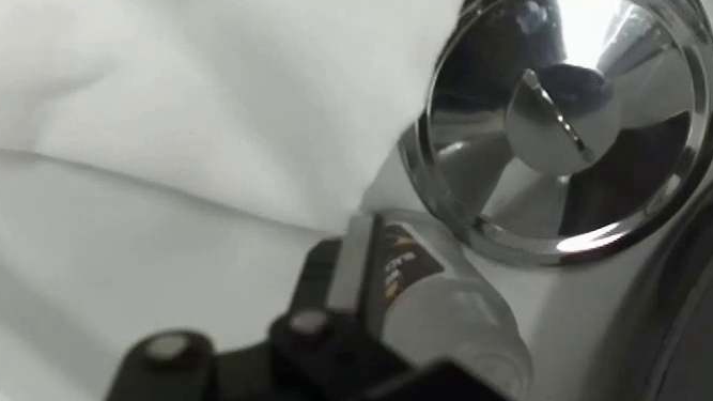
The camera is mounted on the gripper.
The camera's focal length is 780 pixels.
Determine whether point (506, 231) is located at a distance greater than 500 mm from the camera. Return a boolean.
False
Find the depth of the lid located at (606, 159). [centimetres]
24.4
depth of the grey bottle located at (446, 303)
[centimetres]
18.9
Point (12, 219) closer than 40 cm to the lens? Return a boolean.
True
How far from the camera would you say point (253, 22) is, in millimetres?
175
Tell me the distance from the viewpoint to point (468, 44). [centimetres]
23.0
